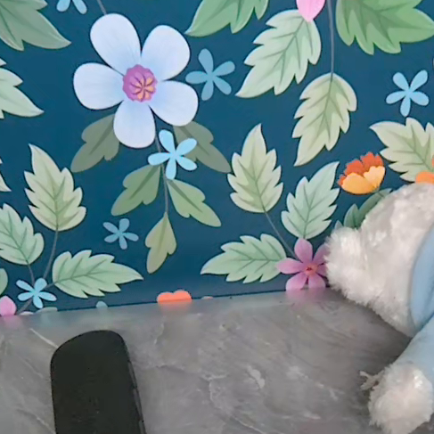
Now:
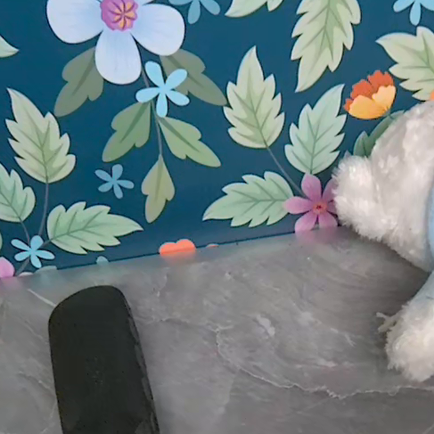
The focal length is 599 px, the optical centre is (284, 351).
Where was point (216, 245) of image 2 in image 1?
[210, 298]
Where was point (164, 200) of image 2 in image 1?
[165, 253]
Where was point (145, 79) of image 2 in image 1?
[158, 145]
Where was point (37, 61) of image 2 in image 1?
[60, 122]
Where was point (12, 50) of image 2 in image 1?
[37, 111]
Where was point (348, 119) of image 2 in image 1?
[341, 193]
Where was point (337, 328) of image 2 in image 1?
[322, 383]
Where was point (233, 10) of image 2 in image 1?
[243, 91]
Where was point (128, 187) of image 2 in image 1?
[133, 239]
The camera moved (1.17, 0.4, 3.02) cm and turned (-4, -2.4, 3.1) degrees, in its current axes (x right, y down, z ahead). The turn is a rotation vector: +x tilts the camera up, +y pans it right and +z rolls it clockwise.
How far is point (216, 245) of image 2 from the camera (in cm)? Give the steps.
In image 1: (210, 298)
Lens distortion: small, but non-square pixels can throw off triangulation
Depth ~ 52.0 cm
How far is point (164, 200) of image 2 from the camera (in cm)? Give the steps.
In image 1: (165, 253)
Lens distortion: small, but non-square pixels can throw off triangulation
Depth ~ 48.8 cm
